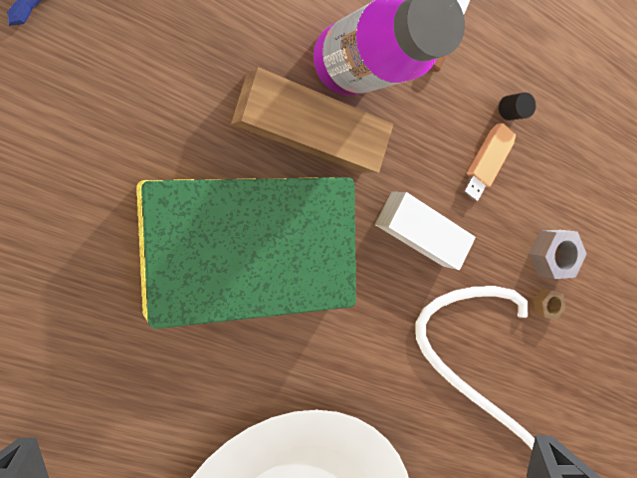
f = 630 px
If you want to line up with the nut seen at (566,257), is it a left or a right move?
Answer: Right
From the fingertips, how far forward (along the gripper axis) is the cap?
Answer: ~29 cm
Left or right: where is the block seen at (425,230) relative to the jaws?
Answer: Right
